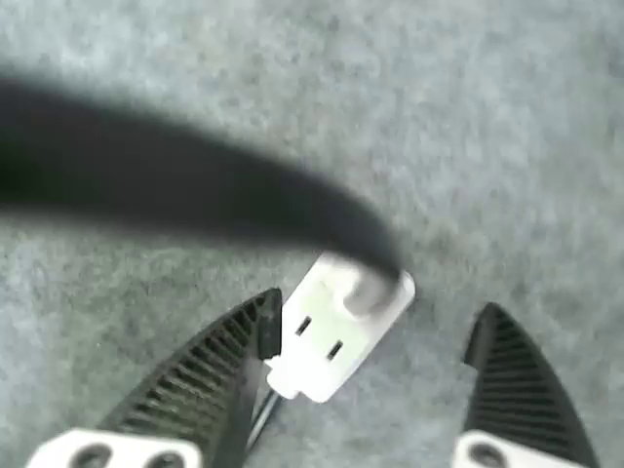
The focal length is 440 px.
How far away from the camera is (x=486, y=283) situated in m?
0.156

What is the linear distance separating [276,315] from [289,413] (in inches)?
2.41

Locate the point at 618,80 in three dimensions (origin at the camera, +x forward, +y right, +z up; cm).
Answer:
(15.1, 10.6, 5.1)

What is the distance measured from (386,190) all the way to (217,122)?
0.240 ft

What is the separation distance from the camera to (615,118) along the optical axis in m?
0.150

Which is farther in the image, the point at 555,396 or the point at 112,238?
the point at 112,238

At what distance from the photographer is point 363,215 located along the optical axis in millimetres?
167

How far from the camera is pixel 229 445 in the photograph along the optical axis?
0.084 m

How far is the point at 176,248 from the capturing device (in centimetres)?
17.5

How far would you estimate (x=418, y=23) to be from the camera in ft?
0.560

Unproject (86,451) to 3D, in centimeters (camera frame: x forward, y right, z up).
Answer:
(7.2, -3.6, -3.6)

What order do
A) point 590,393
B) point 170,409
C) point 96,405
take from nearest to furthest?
1. point 170,409
2. point 590,393
3. point 96,405

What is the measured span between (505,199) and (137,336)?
147 mm

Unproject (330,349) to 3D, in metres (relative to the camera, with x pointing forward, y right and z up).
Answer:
(0.154, 0.008, -0.042)

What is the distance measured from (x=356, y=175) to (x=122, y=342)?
0.368 ft

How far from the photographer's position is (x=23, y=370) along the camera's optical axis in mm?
180

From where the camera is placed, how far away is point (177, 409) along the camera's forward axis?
0.083 metres

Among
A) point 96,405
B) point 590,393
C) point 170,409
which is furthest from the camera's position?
point 96,405

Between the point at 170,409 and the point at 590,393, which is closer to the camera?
the point at 170,409

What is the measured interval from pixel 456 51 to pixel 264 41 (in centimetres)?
7.5

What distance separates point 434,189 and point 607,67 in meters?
0.071

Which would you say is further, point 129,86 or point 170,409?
point 129,86

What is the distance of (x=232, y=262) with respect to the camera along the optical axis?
0.562 feet
